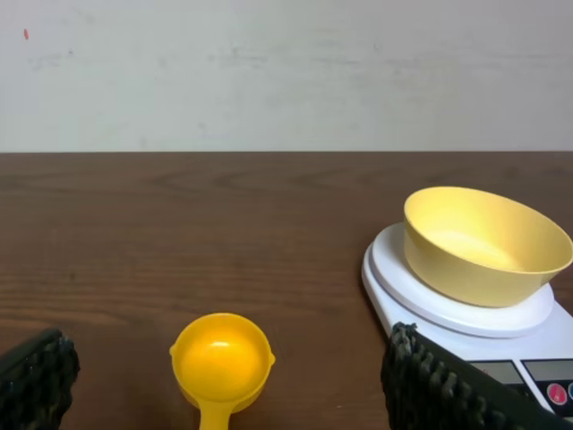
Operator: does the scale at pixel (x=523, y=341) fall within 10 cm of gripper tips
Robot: No
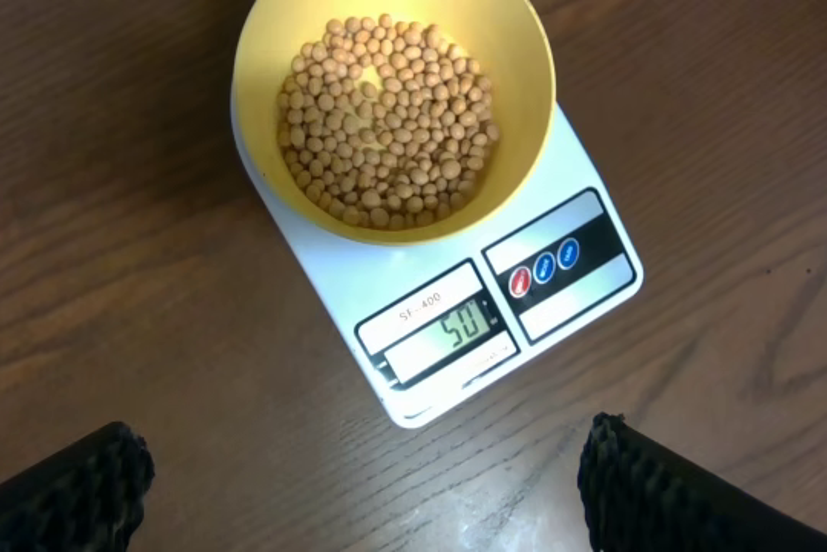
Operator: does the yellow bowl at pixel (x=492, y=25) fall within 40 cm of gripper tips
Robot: Yes
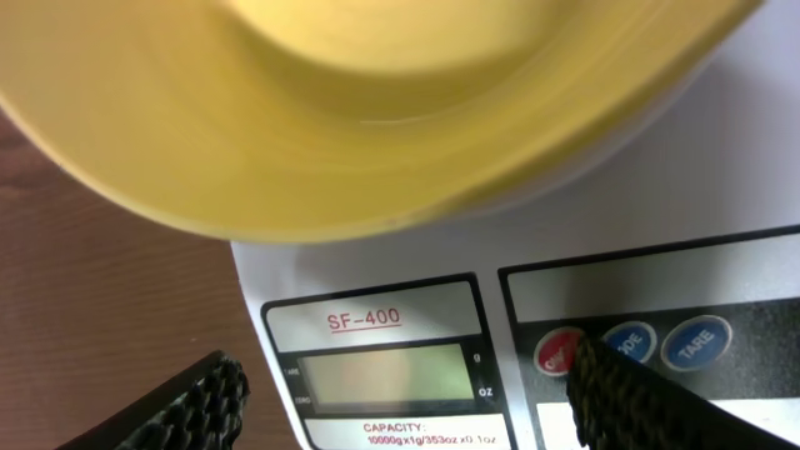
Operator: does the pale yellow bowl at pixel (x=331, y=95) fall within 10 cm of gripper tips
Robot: Yes
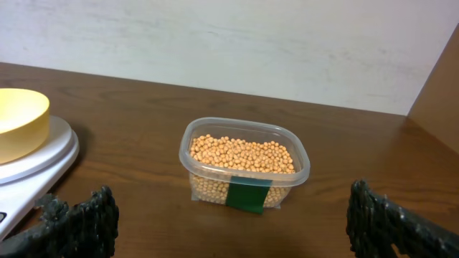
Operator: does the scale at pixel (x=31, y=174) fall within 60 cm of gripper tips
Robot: Yes
